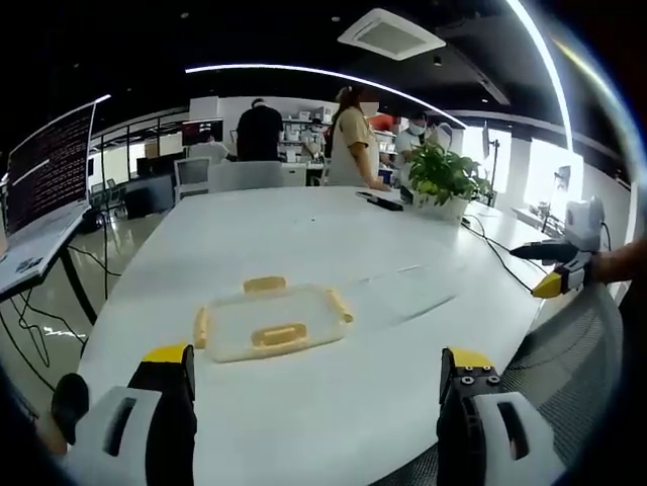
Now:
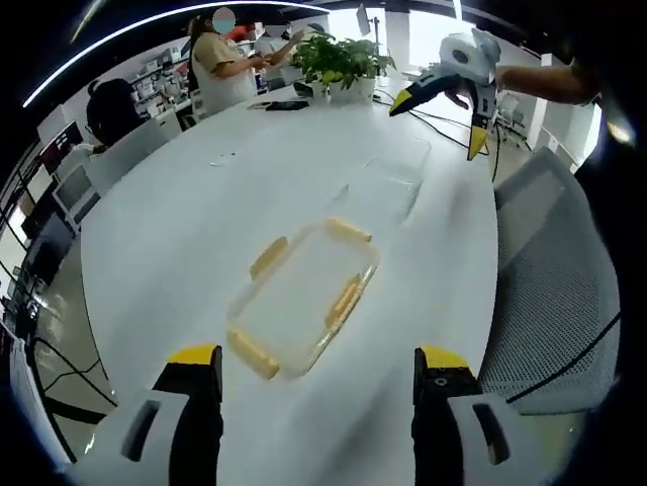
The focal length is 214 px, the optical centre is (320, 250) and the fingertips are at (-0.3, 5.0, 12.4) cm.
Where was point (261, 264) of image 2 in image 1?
[255, 285]
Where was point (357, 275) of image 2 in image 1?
[301, 325]
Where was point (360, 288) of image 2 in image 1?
[304, 341]
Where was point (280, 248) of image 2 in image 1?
[276, 285]
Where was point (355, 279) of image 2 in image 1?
[296, 326]
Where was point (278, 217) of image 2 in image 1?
[302, 271]
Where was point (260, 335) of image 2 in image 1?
[216, 323]
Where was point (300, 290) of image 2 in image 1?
[266, 318]
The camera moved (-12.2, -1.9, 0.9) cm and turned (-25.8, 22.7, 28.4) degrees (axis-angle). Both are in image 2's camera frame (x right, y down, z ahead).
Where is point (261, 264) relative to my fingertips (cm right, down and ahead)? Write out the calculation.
Same point in image 1: (255, 285)
Lens distortion: small
With the camera's turn undone = (255, 285) rotated by (25.8, -22.7, -28.4) degrees = (153, 244)
Disparity in x = 153 - 261 = -108 px
Pixels from centre = 153 - 320 = -167 px
Depth = (focal length * move right - pixels from centre * move ahead) / disparity = (214 * (-12.2) - (-167) * 0.9) / (-108) = (-2610.8 - (-150.3)) / (-108) = -2460.5 / (-108) = 22.8 cm
Right of the camera ≈ -6.5 cm
Down from the camera ≈ 1.6 cm
Offset = (right, down, depth) - fingertips = (-6.5, 1.6, 22.8) - (-0.3, 5.0, 12.4) = (-6.2, -3.4, 10.4) cm
Is that point where the fingertips would close? no
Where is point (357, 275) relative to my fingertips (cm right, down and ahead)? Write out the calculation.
Same point in image 1: (301, 325)
Lens distortion: small
With the camera's turn undone = (301, 325) rotated by (25.8, -22.7, -28.4) degrees = (231, 252)
Disparity in x = 231 - 357 = -126 px
Pixels from centre = 231 - 320 = -89 px
Depth = (focal length * move right - pixels from centre * move ahead) / disparity = (214 * (-12.2) - (-89) * 0.9) / (-126) = (-2610.8 - (-80.1)) / (-126) = -2530.7 / (-126) = 20.1 cm
Right of the camera = (x - centre x) * depth / focal length = (357 - 320) * 20.1 / 214 = 3.5 cm
Down from the camera = (y - centre y) * depth / focal length = (275 - 250) * 20.1 / 214 = 2.3 cm
Offset = (right, down, depth) - fingertips = (3.5, 2.3, 20.1) - (-0.3, 5.0, 12.4) = (3.8, -2.7, 7.7) cm
Is that point where the fingertips would close? no
